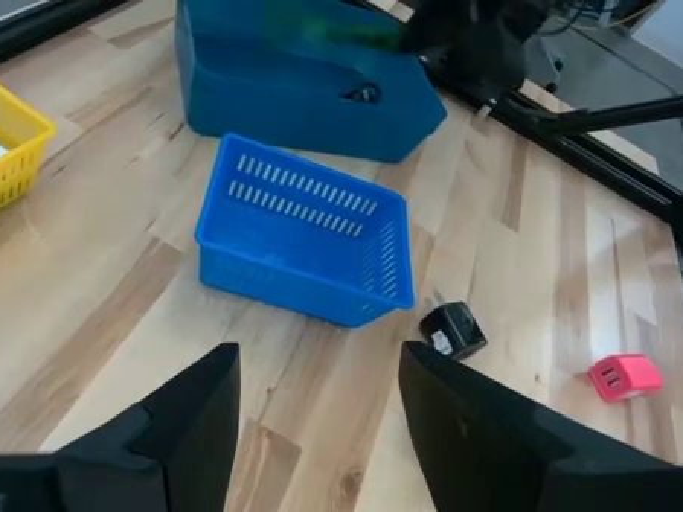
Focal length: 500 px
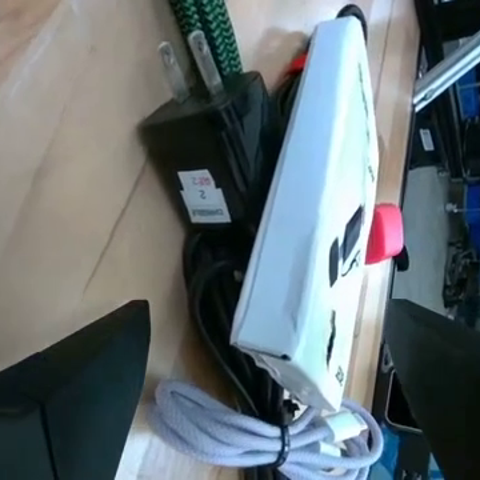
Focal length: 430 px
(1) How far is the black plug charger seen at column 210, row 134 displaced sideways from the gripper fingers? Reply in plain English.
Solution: The arm's lateral step to align the jaws with the black plug charger seen at column 210, row 134 is 1.7 centimeters left.
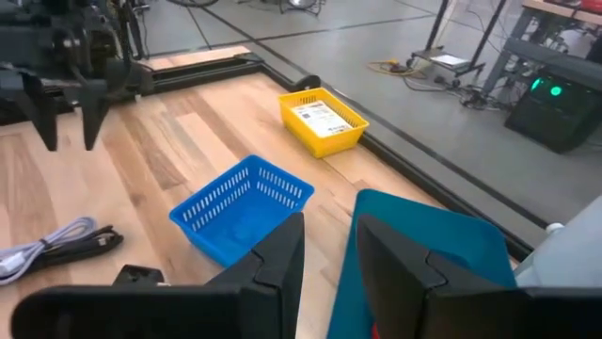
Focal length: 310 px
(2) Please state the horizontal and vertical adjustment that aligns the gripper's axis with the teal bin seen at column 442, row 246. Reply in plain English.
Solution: The horizontal and vertical correction to target the teal bin seen at column 442, row 246 is 18.6 centimeters right and 19.2 centimeters down.
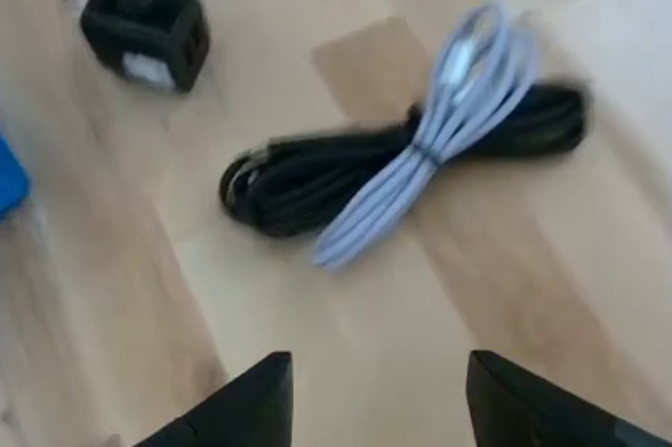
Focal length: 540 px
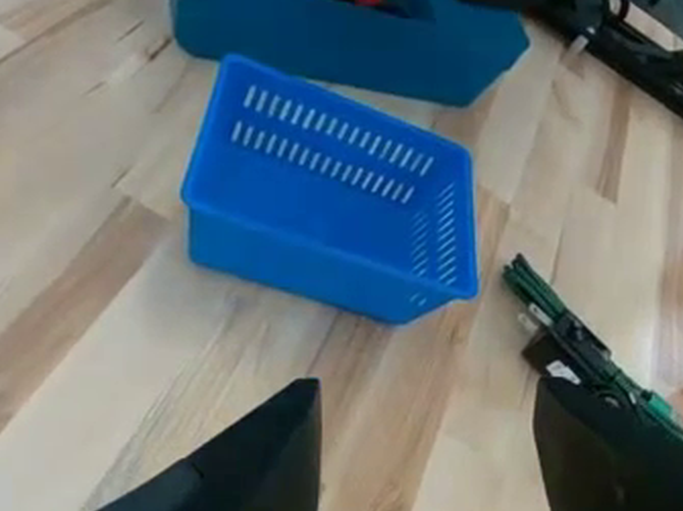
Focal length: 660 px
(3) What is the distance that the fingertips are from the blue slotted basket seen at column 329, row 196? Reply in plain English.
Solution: The blue slotted basket seen at column 329, row 196 lies roughly 31.1 centimeters from the fingertips.
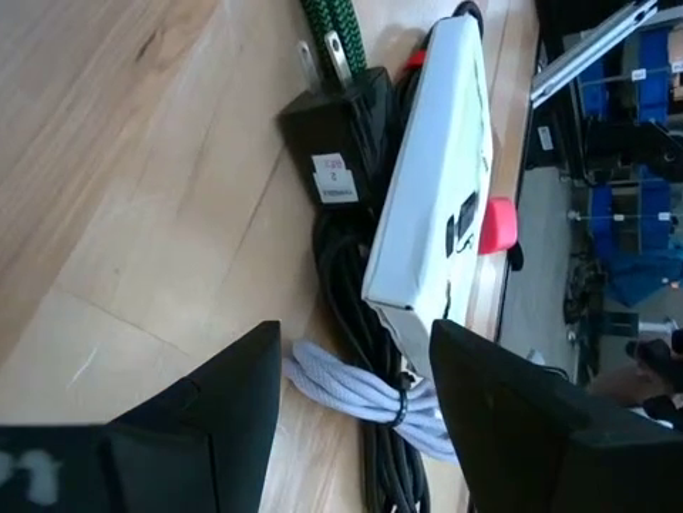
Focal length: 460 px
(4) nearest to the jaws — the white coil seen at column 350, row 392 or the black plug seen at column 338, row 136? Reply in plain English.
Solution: Of the white coil seen at column 350, row 392 and the black plug seen at column 338, row 136, the one closer to the gripper's fingertips is the white coil.
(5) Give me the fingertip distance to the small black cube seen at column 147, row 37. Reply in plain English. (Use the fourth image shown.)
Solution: The Euclidean distance from the gripper fingertips to the small black cube seen at column 147, row 37 is 17.2 centimeters.
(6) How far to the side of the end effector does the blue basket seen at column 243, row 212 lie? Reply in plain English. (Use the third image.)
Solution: To line the gripper up with the blue basket seen at column 243, row 212, it needs to move 9.5 centimeters left.
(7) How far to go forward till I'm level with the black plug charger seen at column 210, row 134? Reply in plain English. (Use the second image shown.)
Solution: Looking down the gripper's axis, the fingertips are behind the black plug charger seen at column 210, row 134 by 2.3 centimeters.
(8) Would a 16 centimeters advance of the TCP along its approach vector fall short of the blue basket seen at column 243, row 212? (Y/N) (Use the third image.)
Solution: Y.
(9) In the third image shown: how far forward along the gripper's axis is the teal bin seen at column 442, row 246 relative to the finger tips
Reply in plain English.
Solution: Looking down the gripper's axis, the fingertips are behind the teal bin seen at column 442, row 246 by 26.7 centimeters.
